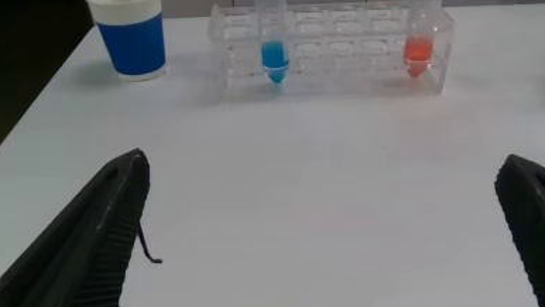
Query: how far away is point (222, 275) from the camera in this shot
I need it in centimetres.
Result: 30.3 cm
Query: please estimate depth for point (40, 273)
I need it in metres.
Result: 0.076 m
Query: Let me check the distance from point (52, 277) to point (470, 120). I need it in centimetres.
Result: 42.6 cm
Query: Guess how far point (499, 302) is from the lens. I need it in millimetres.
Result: 277 mm
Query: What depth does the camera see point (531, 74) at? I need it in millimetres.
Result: 501 mm
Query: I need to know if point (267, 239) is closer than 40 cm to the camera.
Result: yes
